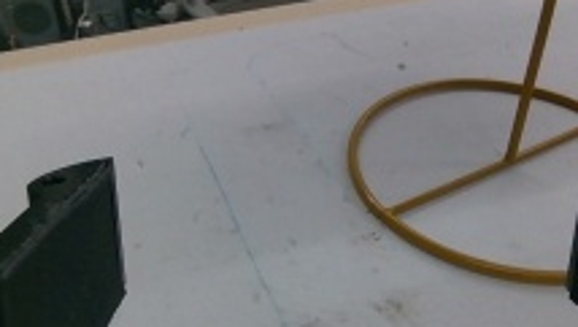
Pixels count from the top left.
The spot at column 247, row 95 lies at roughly 36.2 cm from the camera.
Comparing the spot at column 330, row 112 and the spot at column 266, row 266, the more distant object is the spot at column 330, row 112.
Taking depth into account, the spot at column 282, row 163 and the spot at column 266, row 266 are 7.1 cm apart.
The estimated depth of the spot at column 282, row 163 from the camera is 30.9 cm.
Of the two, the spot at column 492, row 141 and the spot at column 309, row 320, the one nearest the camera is the spot at column 309, row 320.
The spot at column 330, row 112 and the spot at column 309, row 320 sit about 14.8 cm from each other.
